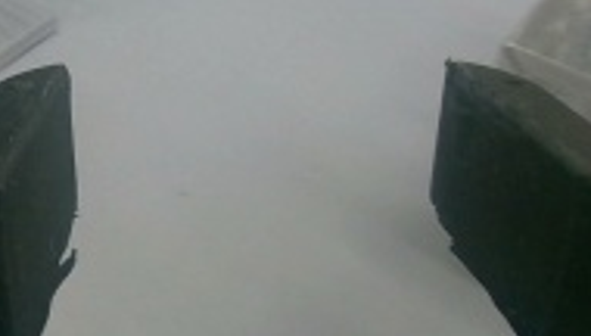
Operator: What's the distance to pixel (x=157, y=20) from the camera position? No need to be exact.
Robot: Close to 29 cm.
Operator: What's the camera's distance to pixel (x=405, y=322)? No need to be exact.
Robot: Roughly 20 cm.
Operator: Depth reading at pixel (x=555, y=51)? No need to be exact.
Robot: 17 cm from the camera.
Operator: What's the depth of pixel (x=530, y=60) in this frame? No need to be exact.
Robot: The depth is 17 cm.
